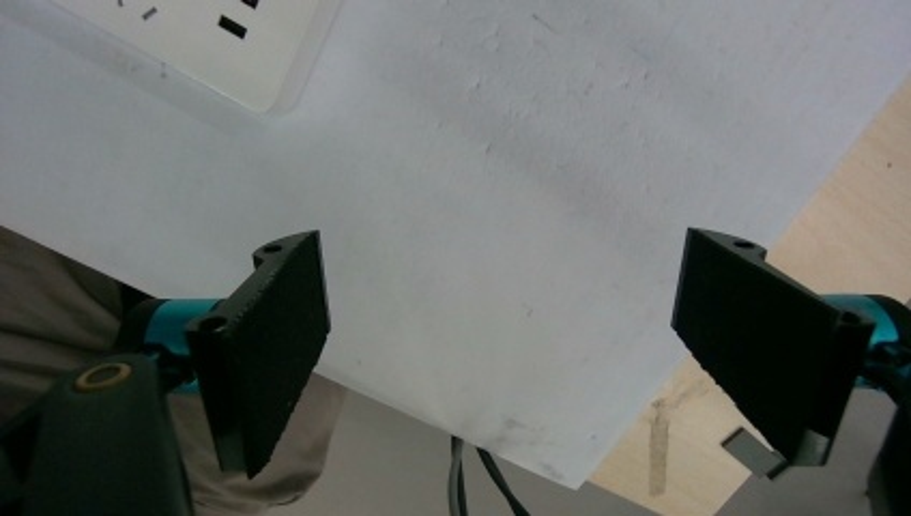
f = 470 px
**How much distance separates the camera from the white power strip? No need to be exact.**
210 millimetres

